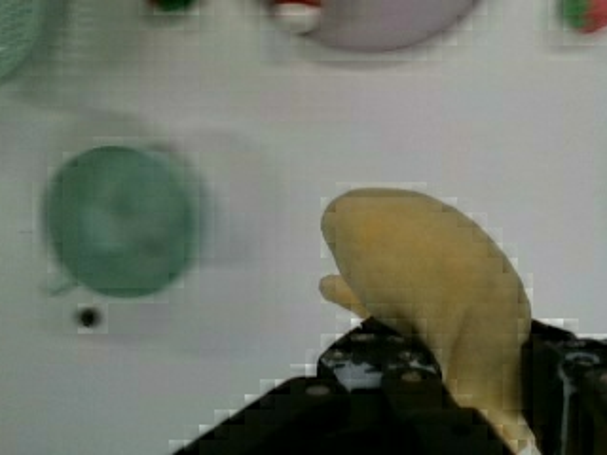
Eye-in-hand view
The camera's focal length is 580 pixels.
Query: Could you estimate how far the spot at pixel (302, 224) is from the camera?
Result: Approx. 0.537 meters
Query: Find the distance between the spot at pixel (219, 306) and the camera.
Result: Approx. 0.542 meters
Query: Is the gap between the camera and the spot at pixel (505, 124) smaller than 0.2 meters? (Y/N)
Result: N
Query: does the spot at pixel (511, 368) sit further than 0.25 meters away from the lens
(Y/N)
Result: N
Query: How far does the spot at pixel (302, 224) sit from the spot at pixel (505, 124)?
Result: Approx. 0.208 meters
